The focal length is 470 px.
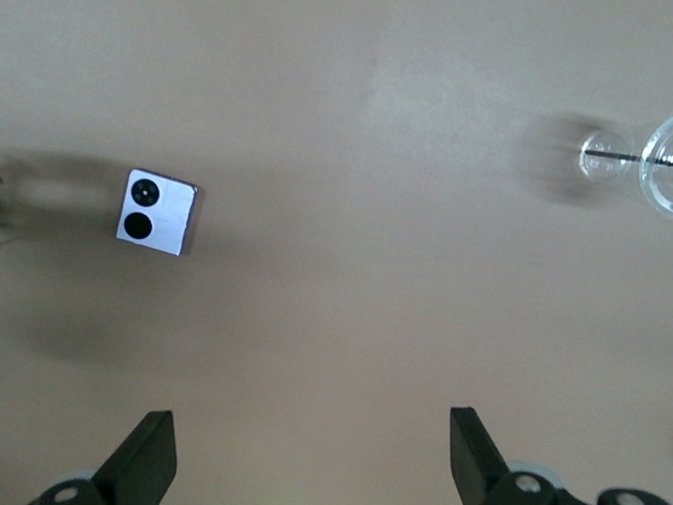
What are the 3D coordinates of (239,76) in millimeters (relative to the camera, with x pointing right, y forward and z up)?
(-107, 517, 196)

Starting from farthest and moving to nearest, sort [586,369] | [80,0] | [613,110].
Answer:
[586,369]
[613,110]
[80,0]

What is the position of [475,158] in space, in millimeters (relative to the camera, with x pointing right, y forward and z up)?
(163, 542, 110)

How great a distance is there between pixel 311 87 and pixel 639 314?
50.1 centimetres

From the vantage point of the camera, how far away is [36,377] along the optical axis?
60.2cm

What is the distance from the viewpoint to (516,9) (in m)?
0.50

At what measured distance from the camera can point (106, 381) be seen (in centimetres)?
60.5

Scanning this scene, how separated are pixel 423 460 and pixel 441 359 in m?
0.15

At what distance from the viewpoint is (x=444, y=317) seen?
58.9 cm

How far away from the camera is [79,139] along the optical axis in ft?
1.75

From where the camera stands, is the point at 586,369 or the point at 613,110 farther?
the point at 586,369

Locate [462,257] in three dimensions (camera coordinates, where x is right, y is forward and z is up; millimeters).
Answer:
(154, 571, -7)

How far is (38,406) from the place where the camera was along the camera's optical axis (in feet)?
2.01

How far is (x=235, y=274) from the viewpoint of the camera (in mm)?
572

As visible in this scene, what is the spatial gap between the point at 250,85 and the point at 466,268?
334 millimetres

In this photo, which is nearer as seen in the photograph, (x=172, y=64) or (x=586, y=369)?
(x=172, y=64)

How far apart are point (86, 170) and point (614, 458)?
0.78 metres

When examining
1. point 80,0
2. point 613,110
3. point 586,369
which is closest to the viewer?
point 80,0

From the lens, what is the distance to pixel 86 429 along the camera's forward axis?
24.45 inches

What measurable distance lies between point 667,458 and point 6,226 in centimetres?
91.6

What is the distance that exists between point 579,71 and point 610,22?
0.199 ft

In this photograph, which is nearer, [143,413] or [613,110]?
[613,110]

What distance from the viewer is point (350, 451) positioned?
633mm
